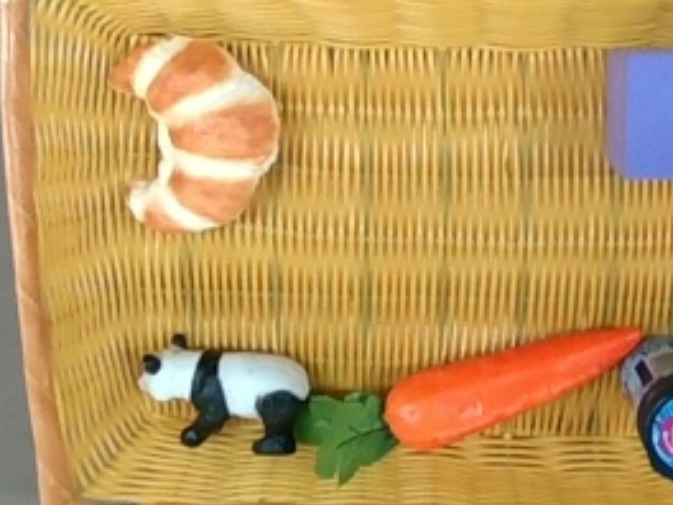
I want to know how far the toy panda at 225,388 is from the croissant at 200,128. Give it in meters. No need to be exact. 0.14 m
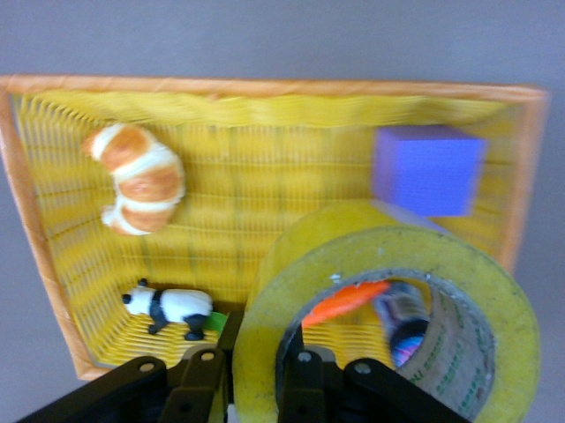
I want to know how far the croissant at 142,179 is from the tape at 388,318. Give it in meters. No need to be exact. 0.25 m
